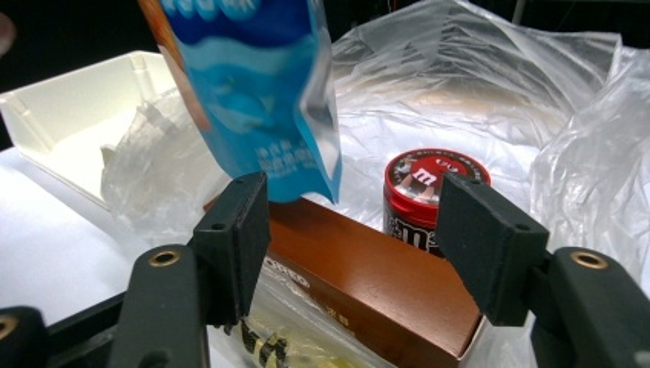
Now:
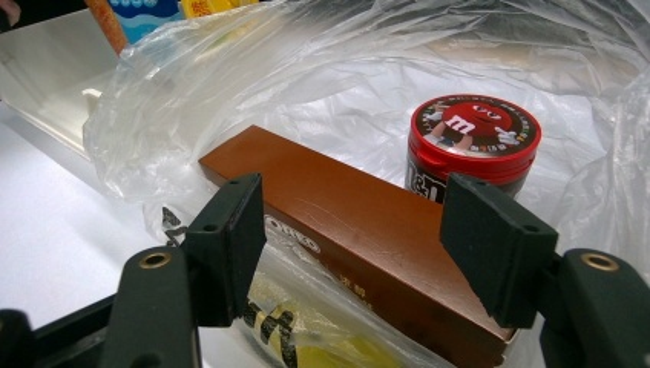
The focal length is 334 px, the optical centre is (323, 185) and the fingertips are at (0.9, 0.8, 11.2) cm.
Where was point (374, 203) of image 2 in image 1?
[354, 244]
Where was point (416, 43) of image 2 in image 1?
[391, 100]
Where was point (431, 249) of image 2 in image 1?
[400, 283]
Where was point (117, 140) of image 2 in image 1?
[130, 180]
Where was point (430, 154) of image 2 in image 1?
[400, 202]
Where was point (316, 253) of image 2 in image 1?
[306, 288]
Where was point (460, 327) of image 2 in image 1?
[425, 349]
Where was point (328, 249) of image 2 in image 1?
[316, 284]
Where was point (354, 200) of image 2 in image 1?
[338, 241]
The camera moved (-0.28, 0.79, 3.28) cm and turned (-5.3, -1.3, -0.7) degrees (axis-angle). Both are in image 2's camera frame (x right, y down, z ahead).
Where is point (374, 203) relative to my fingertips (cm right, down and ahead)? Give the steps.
Match in image 1: (354, 244)
Lens distortion: small
Corrected for the turn = (354, 244) rotated by (5.3, 1.3, 0.7) degrees = (361, 213)
Disparity in x = 361 - 374 = -13 px
Pixels from centre = 361 - 323 = 38 px
Depth = (focal length · move right - pixels from centre · move ahead) / disparity = (334 · (-0.28) - 38 · 3.28) / (-13) = (-93.52 - 124.64) / (-13) = -218.16 / (-13) = 16.8 cm
Right of the camera = (x - centre x) · depth / focal length = (374 - 323) · 16.8 / 334 = 2.6 cm
Down from the camera = (y - centre y) · depth / focal length = (203 - 185) · 16.8 / 334 = 0.9 cm
Offset = (right, down, depth) - fingertips = (2.6, 0.9, 16.8) - (0.9, 0.8, 11.2) = (1.7, 0.1, 5.6) cm
Would closing now pinch that exact spot? no
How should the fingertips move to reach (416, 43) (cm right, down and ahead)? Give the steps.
Match in image 1: (391, 100)
Lens distortion: small
Corrected for the turn = (391, 100) rotated by (5.3, 1.3, 0.7) degrees = (402, 67)
Disparity in y = 67 - 43 = 24 px
Pixels from centre = 67 - 185 = -118 px
Depth = (focal length · move down - pixels from centre · move ahead) / disparity = (334 · 0.79 - (-118) · 3.28) / 24 = (263.86 - (-387.04)) / 24 = 650.9 / 24 = 27.1 cm
Right of the camera = (x - centre x) · depth / focal length = (416 - 323) · 27.1 / 334 = 7.5 cm
Down from the camera = (y - centre y) · depth / focal length = (43 - 185) · 27.1 / 334 = -11.5 cm
Offset = (right, down, depth) - fingertips = (7.5, -11.5, 27.1) - (0.9, 0.8, 11.2) = (6.6, -12.3, 15.9) cm
Would closing now pinch that exact spot? no
